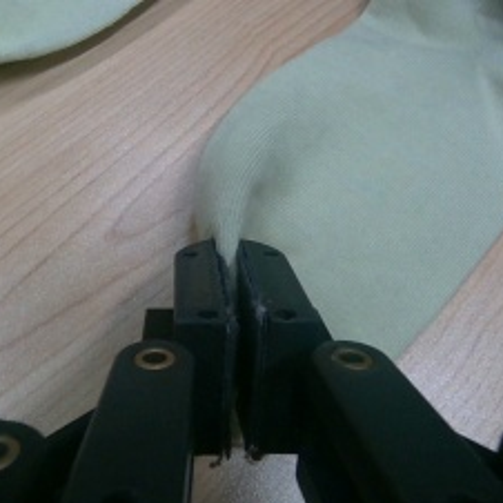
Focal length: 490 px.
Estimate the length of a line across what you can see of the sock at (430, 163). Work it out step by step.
Physical size: about 7.5 cm
Opposite edges: (321, 42), (495, 236)
Size in pixels = sqrt((495 - 321)^2 + (236 - 42)^2) = 261 px
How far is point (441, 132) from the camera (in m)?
0.13
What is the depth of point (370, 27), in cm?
16.0
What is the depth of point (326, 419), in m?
0.06
